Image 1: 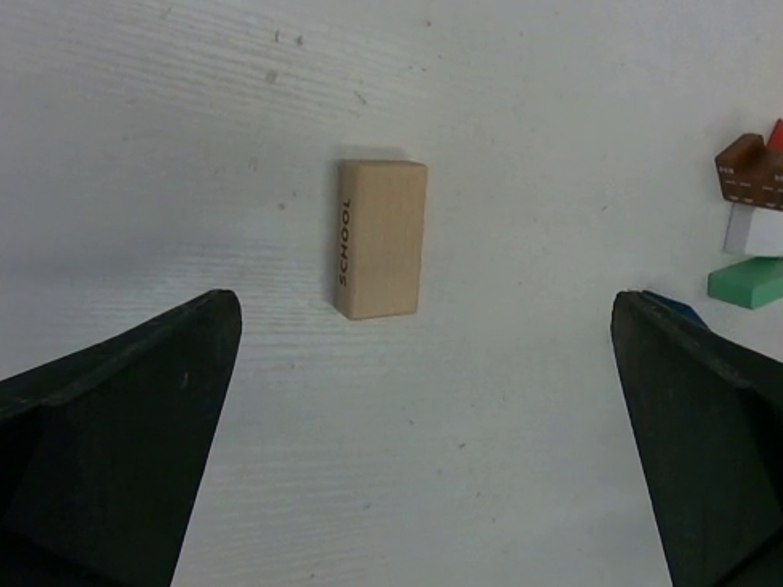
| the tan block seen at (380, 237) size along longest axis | 59 mm |
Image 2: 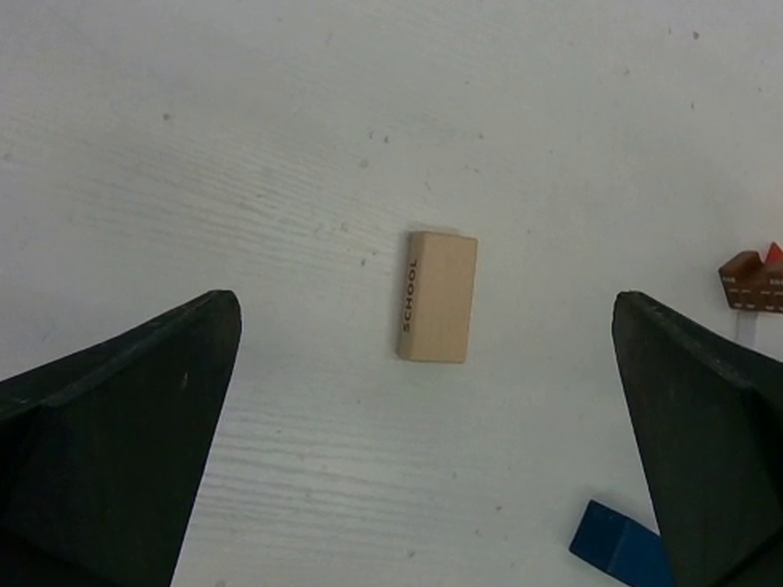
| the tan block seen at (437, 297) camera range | 288 mm |
